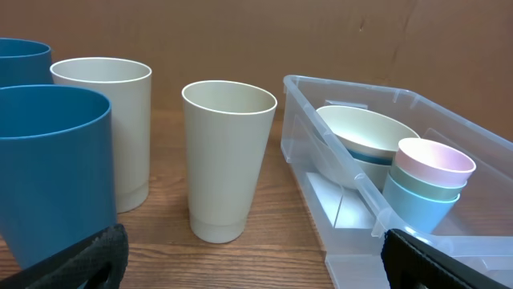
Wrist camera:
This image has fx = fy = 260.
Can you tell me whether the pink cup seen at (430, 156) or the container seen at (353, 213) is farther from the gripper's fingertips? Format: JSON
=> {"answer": "pink cup"}
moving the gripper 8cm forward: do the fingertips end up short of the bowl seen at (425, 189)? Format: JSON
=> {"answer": true}
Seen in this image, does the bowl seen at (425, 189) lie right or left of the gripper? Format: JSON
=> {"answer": "right"}
